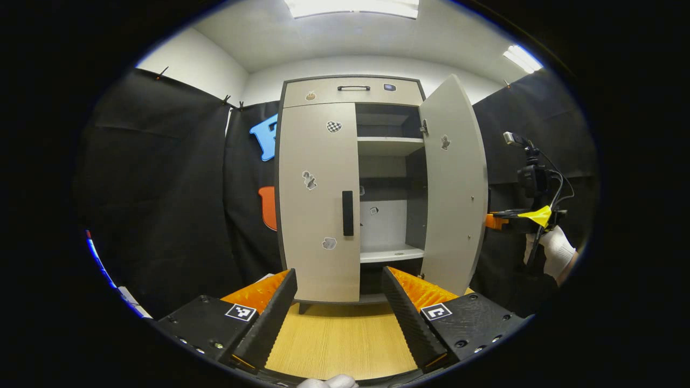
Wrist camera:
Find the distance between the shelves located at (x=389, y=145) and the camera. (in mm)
~565 millimetres.

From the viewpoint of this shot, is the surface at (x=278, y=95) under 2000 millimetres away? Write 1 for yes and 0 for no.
1

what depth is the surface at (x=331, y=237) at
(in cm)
~49.9 centimetres.

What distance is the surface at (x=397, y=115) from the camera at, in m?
~0.582 metres.

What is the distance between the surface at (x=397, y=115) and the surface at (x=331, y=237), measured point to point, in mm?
~561 millimetres.

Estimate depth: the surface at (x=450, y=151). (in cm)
~35.0 centimetres.

